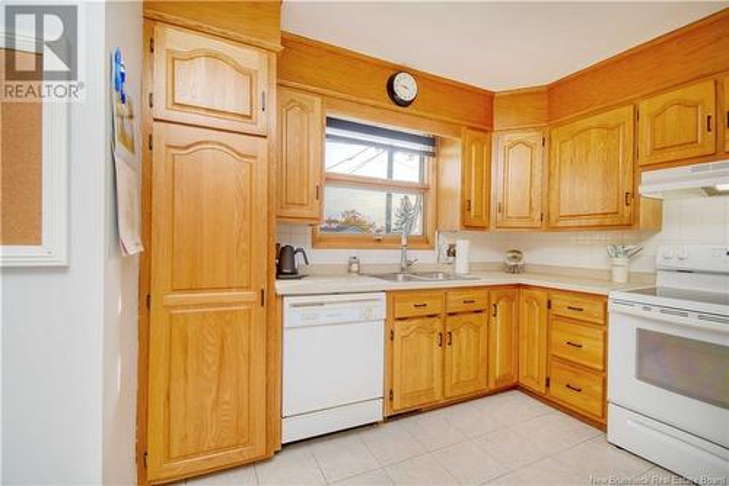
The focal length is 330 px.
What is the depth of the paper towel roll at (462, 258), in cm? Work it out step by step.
Edges: (462, 239), (461, 274)
True span: about 30.1 cm
Span in pixels = sqrt((462 - 461)^2 + (274 - 239)^2) = 35 px
Depth = focal length * true span / span in pixels = 330 * 30.1 / 35 = 283.8 cm
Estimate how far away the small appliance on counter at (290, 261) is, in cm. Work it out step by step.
Edges: (291, 245), (291, 278)
True span: about 22.2 cm
Span in pixels = 278 - 245 = 33 px
Depth = focal length * true span / span in pixels = 330 * 22.2 / 33 = 222.0 cm
